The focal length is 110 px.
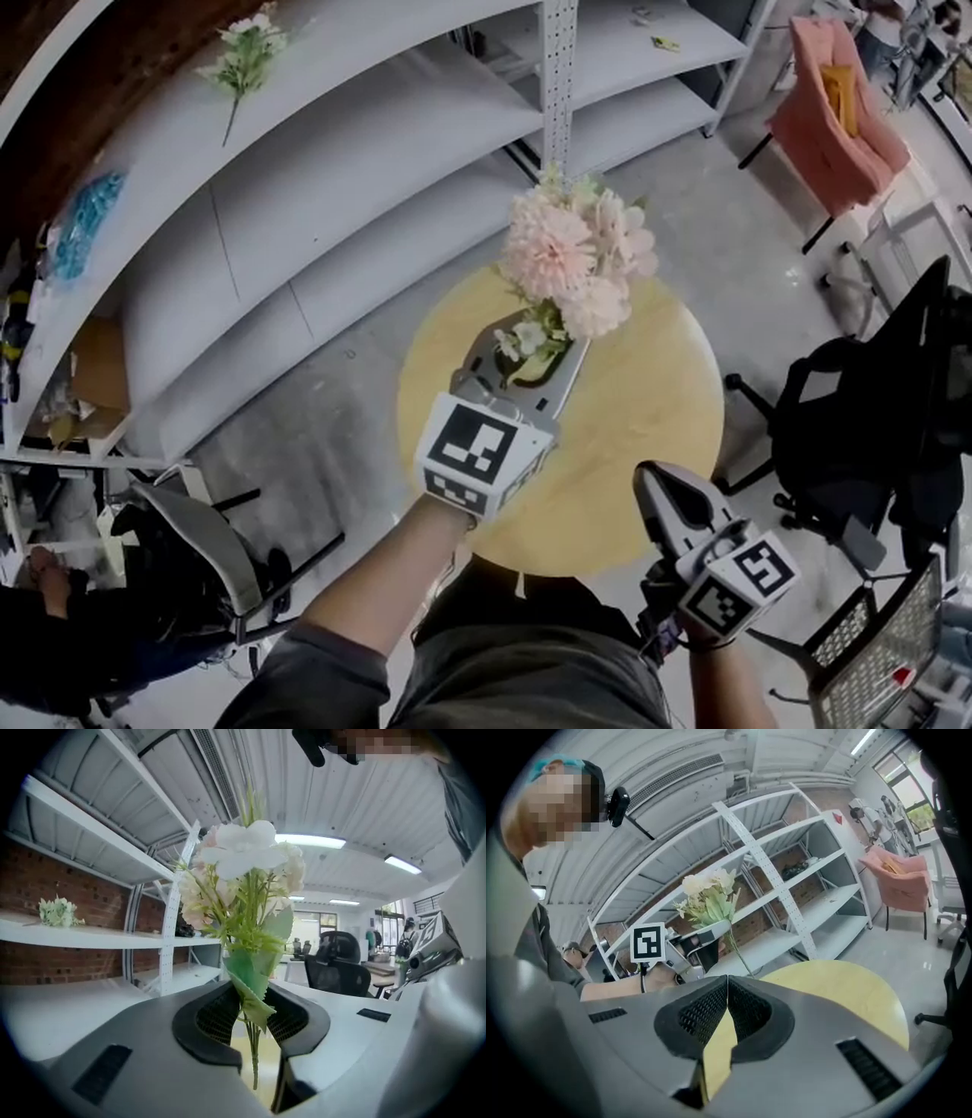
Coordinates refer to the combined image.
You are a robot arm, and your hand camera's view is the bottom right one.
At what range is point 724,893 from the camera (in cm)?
23.7

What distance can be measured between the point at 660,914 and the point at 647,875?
0.45m

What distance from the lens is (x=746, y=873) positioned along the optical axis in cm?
138.9

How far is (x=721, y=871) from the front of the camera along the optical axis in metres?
0.24

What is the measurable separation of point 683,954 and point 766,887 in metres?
1.48

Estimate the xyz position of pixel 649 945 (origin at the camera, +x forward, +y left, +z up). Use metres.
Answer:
(0.158, 0.127, -0.039)

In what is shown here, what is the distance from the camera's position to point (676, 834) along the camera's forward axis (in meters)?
1.40

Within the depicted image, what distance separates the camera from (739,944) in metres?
1.53

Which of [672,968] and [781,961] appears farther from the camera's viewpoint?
[781,961]

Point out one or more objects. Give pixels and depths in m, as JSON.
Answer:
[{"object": "flowers", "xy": [706, 901], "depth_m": 0.228}]

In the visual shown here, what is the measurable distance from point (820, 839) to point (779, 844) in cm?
55.1

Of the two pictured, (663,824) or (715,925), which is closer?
(715,925)

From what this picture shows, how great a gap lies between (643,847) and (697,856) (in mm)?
917

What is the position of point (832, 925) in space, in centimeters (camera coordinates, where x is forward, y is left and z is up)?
(126.4, -138.1, -6.5)

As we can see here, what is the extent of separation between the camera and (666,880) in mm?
1360

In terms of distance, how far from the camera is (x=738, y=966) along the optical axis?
104.3cm

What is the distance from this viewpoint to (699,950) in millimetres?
224

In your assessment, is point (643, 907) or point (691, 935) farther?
point (643, 907)
